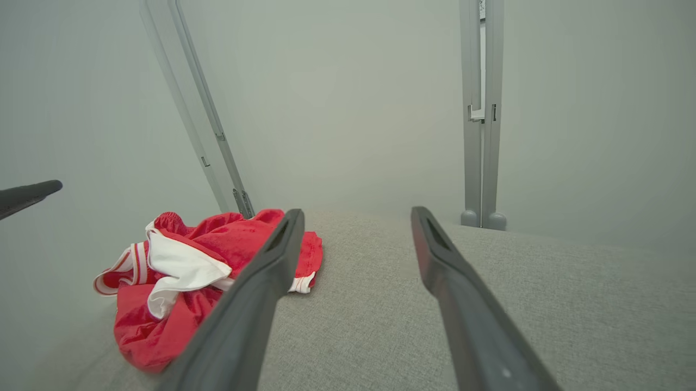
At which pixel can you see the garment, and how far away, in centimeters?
(179,272), 31.4 centimeters

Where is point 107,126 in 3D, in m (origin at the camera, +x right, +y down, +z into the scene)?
(-0.653, -0.186, 0.706)

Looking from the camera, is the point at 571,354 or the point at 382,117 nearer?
the point at 571,354

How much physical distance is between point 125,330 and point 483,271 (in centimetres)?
41.0

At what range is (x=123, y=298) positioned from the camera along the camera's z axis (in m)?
0.35

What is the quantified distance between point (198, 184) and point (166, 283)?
709 millimetres

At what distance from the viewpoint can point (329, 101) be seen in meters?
0.80

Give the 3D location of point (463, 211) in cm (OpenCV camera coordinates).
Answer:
(30.4, 4.5, 71.1)

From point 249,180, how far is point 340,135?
57.9 cm

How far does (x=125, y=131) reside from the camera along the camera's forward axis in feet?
2.42

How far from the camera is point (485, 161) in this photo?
62.9 cm

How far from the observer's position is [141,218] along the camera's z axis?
0.79 metres

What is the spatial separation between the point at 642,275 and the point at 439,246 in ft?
1.10

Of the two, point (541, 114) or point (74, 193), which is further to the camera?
point (74, 193)

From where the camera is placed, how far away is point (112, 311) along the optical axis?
39.5 cm

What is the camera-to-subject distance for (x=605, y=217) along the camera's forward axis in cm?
53.7

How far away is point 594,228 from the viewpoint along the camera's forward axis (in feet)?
1.82
